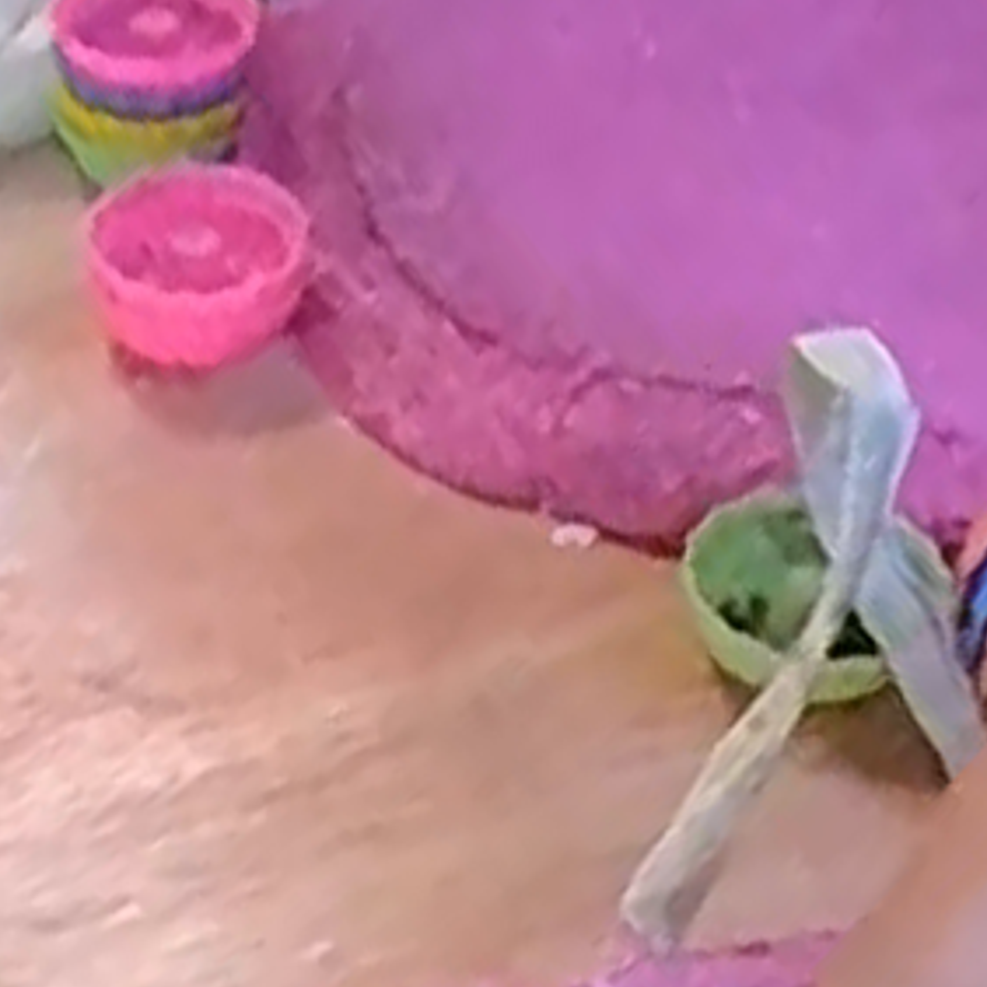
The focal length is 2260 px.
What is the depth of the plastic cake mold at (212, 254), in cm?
65.8
